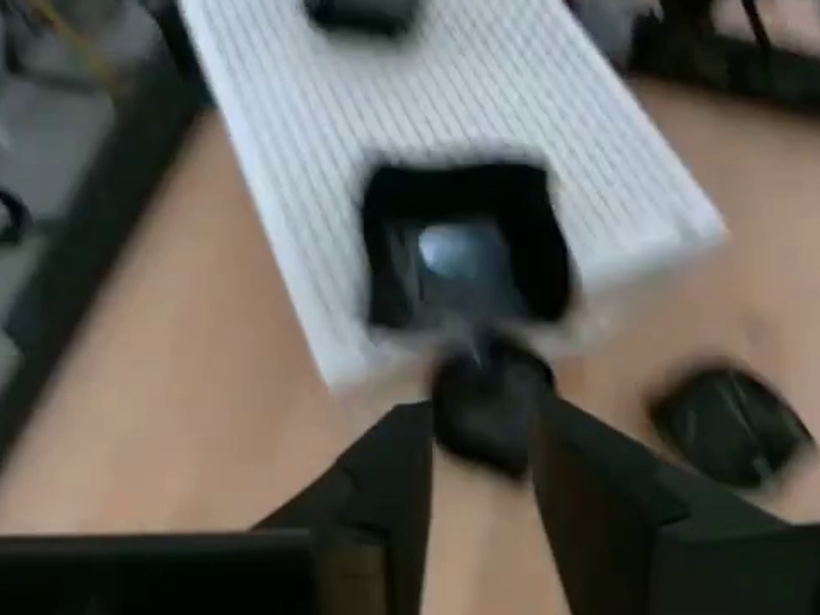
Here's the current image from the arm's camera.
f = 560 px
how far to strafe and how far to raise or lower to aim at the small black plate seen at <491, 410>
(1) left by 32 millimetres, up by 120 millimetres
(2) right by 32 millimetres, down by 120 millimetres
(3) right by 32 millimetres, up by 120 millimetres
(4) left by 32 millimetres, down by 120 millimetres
(2)
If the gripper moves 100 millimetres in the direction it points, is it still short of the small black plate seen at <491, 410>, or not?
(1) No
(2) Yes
(2)
